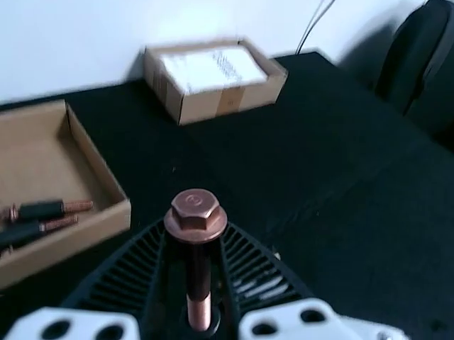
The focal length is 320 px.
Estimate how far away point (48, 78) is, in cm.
37.9
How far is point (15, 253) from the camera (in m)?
0.234
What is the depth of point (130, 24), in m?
0.393
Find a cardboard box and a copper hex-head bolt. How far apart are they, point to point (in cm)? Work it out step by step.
Cardboard box: pixel (186, 109), depth ≈ 40.4 cm
Copper hex-head bolt: pixel (196, 219), depth ≈ 10.2 cm
Offset in the image plane ≈ 9.4 cm
Depth offset = 40.4 - 10.2 = 30.2 cm
Distance = sqrt(offset in the image plane^2 + depth offset^2) = sqrt(9.4^2 + 30.2^2) = 31.6 cm
